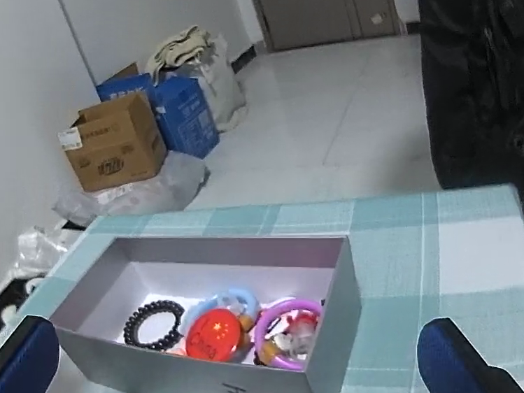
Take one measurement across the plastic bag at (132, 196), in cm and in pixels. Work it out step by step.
Physical span ≈ 46.4 cm
Edge pixels: (69, 220), (206, 169)
Span in the image = sqrt((206 - 69)^2 + (220 - 169)^2) = 146 px
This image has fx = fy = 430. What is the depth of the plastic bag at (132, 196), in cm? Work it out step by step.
Depth = focal length * physical span / span in the image = 430 * 46.4 / 146 = 136.7 cm
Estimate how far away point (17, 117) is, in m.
1.154
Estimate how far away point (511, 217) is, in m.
0.286
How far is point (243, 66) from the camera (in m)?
2.509
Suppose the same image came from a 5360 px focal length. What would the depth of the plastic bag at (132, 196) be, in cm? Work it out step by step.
Depth = focal length * physical span / span in the image = 5360 * 46.4 / 146 = 1703.5 cm
